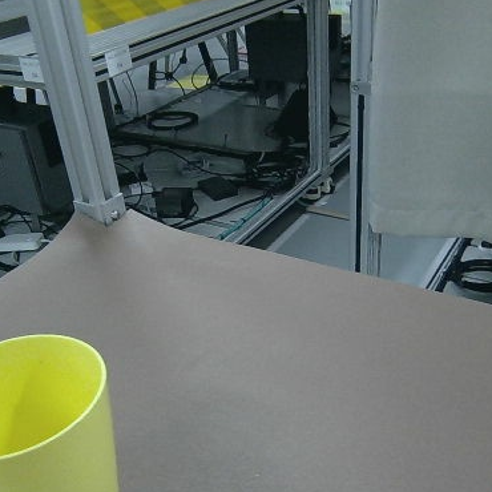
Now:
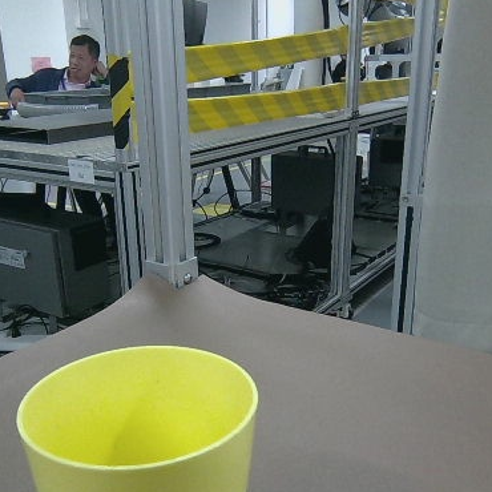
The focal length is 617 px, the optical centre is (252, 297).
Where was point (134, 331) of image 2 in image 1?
[72, 267]
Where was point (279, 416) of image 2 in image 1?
[189, 351]
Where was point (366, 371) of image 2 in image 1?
[274, 298]
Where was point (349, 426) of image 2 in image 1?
[247, 356]
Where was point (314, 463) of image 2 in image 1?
[211, 395]
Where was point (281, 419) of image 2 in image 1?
[190, 353]
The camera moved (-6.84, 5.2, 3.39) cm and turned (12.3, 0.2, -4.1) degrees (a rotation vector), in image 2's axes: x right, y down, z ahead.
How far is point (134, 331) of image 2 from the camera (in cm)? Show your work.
Same point in image 1: (72, 267)
Lens distortion: small
Corrected for the turn = (72, 267) rotated by (-12.3, -0.2, 4.1) degrees = (66, 387)
Shift in x = 66 - 134 = -68 px
Pixels from centre = 66 - 252 = -186 px
Depth = (focal length * move right - pixels from centre * move ahead) / shift = (617 * (-6.84) - (-186) * 3.39) / (-68) = (-4220.28 - (-630.54)) / (-68) = -3589.74 / (-68) = 52.8 cm
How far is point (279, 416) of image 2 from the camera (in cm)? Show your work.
Same point in image 1: (189, 351)
Lens distortion: small
Corrected for the turn = (189, 351) rotated by (-12.3, -0.2, 4.1) degrees = (175, 484)
Shift in x = 175 - 279 = -104 px
Pixels from centre = 175 - 252 = -77 px
Depth = (focal length * move right - pixels from centre * move ahead) / shift = (617 * (-6.84) - (-77) * 3.39) / (-104) = (-4220.28 - (-261.03)) / (-104) = -3959.25 / (-104) = 38.1 cm
